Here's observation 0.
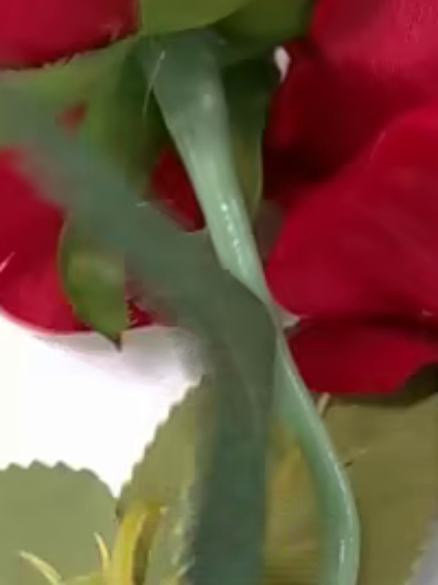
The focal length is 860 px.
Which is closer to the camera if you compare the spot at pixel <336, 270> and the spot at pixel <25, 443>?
spot at pixel <336, 270>
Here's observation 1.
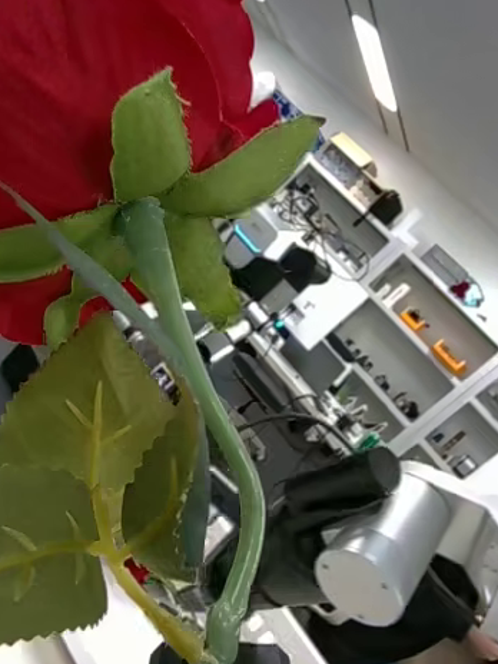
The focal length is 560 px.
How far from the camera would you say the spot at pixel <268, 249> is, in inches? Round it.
82
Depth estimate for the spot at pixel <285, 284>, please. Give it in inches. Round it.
84
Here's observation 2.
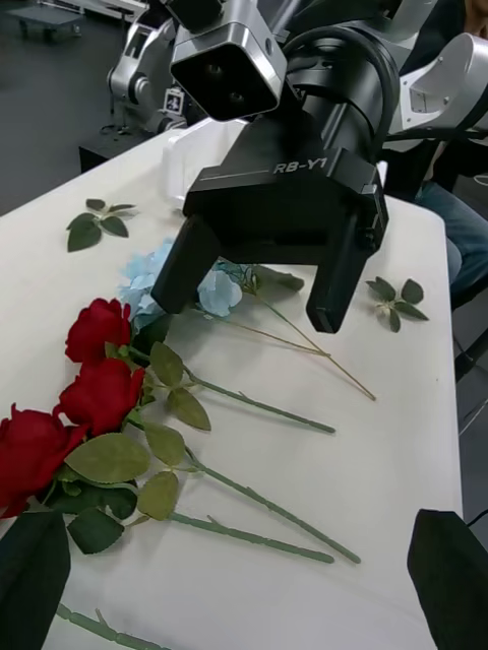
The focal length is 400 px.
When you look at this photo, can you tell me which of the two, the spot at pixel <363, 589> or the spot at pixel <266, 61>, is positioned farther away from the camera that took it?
spot at pixel <363, 589>
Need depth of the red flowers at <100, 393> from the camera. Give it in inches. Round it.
14
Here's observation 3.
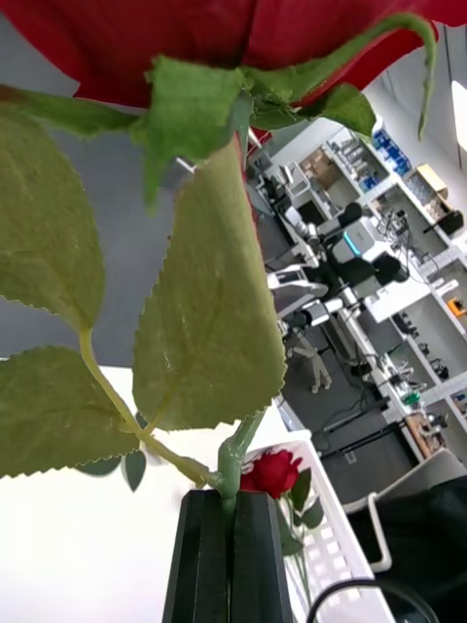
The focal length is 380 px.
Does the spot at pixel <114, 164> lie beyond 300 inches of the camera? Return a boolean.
false
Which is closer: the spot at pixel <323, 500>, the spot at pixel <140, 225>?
spot at pixel <323, 500>
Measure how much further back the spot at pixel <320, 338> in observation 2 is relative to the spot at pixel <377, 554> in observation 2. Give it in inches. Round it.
8
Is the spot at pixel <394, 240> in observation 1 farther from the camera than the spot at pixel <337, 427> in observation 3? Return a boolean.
true
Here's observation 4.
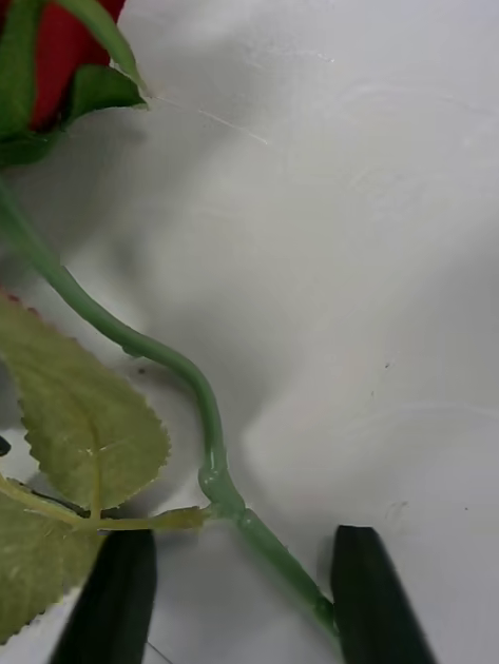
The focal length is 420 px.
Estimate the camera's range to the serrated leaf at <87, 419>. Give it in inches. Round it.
3
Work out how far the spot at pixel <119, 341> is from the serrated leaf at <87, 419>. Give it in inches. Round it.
1
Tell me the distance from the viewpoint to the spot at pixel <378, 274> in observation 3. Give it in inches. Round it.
77
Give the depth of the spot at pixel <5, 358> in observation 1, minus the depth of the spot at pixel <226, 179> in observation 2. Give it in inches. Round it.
79
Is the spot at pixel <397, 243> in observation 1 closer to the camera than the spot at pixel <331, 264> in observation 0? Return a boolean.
false
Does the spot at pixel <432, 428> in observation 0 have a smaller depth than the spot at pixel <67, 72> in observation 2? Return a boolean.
true
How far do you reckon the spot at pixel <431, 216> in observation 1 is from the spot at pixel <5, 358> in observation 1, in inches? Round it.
183
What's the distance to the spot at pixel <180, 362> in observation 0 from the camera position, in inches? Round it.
5
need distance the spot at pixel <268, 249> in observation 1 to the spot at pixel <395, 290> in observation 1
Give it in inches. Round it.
152
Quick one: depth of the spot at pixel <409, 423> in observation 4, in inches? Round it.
4
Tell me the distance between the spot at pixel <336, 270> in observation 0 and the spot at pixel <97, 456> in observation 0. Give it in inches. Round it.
2
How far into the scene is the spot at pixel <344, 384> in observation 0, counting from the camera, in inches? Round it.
5
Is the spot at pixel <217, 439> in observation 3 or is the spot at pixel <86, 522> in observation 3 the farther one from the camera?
spot at pixel <217, 439> in observation 3
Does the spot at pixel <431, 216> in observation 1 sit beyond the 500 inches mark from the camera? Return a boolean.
false
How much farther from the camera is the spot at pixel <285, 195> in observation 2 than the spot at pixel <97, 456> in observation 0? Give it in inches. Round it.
3
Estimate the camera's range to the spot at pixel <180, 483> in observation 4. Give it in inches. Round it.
4
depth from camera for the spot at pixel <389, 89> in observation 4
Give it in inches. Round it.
4
